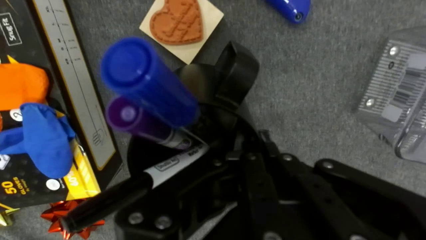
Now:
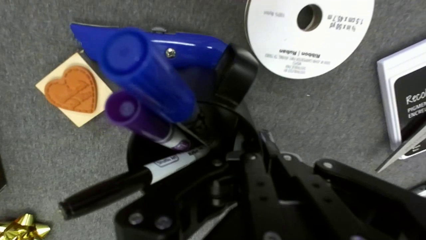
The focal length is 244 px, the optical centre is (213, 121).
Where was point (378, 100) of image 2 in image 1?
out of view
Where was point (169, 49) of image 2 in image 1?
out of view
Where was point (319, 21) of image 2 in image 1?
out of view
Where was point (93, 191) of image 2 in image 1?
on the gripper
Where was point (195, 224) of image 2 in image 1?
on the gripper
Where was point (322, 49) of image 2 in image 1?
out of view
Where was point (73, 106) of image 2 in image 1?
[180, 37]
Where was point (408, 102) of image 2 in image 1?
out of view
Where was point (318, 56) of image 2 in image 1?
out of view
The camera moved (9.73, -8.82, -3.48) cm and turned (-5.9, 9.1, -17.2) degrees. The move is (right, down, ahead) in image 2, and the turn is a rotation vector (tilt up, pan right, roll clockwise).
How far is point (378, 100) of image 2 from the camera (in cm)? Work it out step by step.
In image 1: out of view, so can't triangulate
Depth ≈ 25.4 cm
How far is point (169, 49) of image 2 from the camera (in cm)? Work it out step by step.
In image 1: out of view, so can't triangulate
Depth ≈ 20.3 cm
